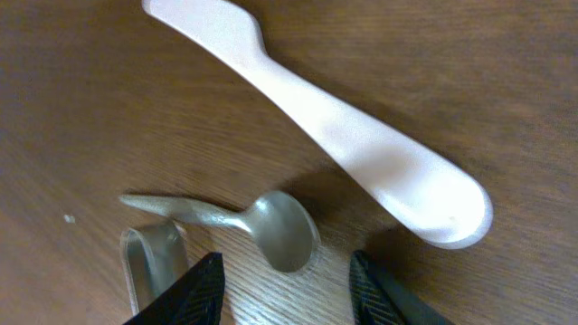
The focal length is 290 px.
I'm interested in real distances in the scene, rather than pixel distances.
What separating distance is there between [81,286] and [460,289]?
0.756 ft

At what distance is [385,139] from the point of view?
9.7 cm

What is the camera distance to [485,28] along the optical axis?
86 millimetres

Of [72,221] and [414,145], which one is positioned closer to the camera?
[414,145]

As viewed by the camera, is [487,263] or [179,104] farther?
[179,104]

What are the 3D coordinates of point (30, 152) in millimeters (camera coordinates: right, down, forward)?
(-225, -9, 253)

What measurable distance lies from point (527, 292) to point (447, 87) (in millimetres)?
62

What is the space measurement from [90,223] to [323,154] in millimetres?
176

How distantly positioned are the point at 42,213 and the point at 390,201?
27.3 centimetres

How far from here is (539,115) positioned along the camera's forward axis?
79 millimetres

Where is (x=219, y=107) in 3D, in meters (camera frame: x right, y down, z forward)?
(-0.033, -0.026, 0.139)

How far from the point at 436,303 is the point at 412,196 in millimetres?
34

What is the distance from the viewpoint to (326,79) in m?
0.11

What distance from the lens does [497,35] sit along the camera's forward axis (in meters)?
0.08

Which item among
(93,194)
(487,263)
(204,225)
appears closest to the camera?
(487,263)

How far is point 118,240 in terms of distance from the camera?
0.18 metres

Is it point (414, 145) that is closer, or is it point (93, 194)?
point (414, 145)

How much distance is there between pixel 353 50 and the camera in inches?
4.20

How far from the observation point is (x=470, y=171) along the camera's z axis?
0.09m

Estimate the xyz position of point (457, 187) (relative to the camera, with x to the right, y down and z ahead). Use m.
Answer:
(0.049, 0.007, 0.086)

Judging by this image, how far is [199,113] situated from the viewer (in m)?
0.15

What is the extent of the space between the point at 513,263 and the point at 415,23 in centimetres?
7.8

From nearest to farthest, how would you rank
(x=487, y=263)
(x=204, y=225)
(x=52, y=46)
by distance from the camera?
1. (x=487, y=263)
2. (x=204, y=225)
3. (x=52, y=46)
